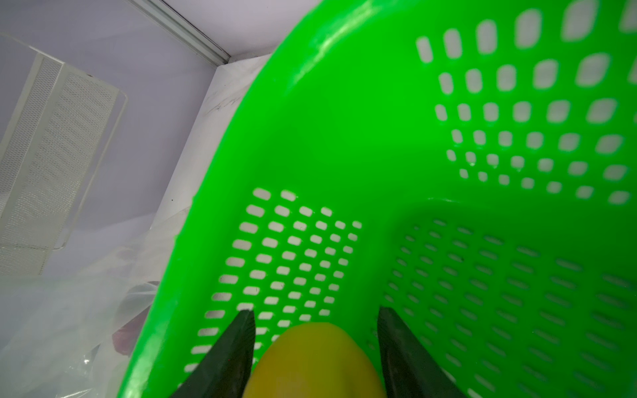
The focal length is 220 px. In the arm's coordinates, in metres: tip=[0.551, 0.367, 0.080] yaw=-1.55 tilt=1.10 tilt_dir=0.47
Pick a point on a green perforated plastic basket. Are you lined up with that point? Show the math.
Green perforated plastic basket: pixel (344, 138)
Going straight down, the gripper lands at: (366, 317)
Offset right in the picture: about 0.032 m (measured parallel to the ground, though from here the point appears left of the landing spot)
Offset up in the picture: about 0.063 m
Picture right, in the arm's axes = (cos(yaw), sin(yaw)) = (cos(-1.55), sin(-1.55)) = (0.021, -1.000)
Picture up, in the arm's axes = (-sin(yaw), cos(yaw)) = (1.000, 0.021)
Move = offset right * picture right + offset up * picture up = 0.032 * (0.021, -1.000) + 0.063 * (1.000, 0.021) = (0.064, -0.031) m
Goal = tip + move = (0.551, 0.367) + (0.064, -0.031) = (0.615, 0.336) m
Distance to move = sqrt(0.064^2 + (-0.031)^2) = 0.071 m
Lined up (within 0.02 m)? 0.071 >= 0.02, so no
